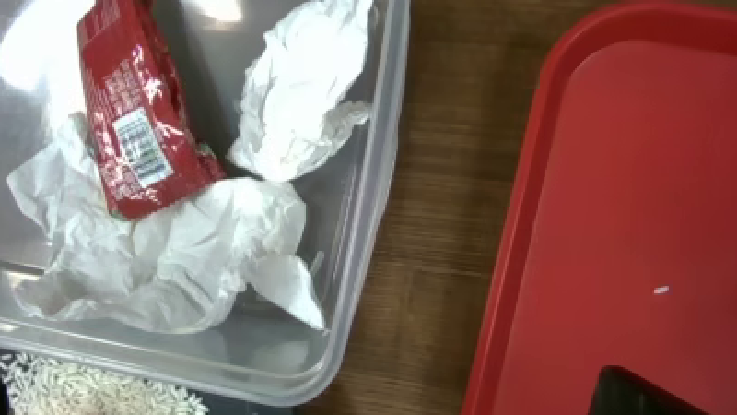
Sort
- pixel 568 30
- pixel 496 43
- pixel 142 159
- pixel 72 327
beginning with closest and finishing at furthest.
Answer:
pixel 72 327
pixel 142 159
pixel 568 30
pixel 496 43

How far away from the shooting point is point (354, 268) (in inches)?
7.24

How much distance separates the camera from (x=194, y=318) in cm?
23.4

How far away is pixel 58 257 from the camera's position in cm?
25.3

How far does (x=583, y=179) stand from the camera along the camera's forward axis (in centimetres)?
28.4

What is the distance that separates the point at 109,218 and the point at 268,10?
12.8 cm

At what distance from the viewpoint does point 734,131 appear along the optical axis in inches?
11.16

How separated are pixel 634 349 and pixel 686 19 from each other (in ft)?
0.48

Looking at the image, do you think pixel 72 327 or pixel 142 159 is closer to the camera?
pixel 72 327

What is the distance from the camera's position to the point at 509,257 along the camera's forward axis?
268 mm

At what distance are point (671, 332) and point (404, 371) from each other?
118mm

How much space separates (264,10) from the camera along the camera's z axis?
11.54 inches

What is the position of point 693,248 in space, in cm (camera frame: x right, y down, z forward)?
(14.3, 1.8, 28.0)

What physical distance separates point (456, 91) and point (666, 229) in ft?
0.37

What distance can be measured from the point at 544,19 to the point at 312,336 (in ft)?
0.61

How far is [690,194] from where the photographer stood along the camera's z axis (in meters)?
0.28

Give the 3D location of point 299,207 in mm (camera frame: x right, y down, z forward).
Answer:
(-32, 0, 271)

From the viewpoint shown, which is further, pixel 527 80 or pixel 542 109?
pixel 527 80

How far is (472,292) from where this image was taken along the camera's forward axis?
0.29 metres

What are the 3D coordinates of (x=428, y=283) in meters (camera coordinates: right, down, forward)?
(0.027, 0.035, 0.287)

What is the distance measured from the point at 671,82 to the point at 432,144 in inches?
4.39

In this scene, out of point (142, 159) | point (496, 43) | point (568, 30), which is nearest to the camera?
point (142, 159)
